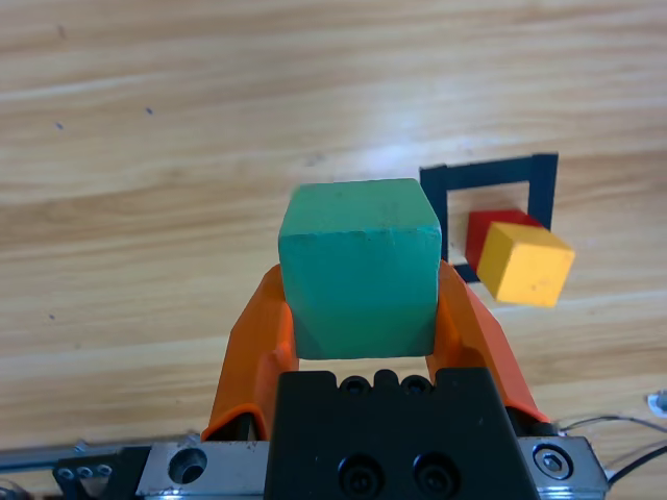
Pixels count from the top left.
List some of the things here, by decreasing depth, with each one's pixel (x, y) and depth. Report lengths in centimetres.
- dark blue square frame: [539, 170], 30.5 cm
- red cube: [479, 222], 30.3 cm
- yellow cube: [518, 264], 24.9 cm

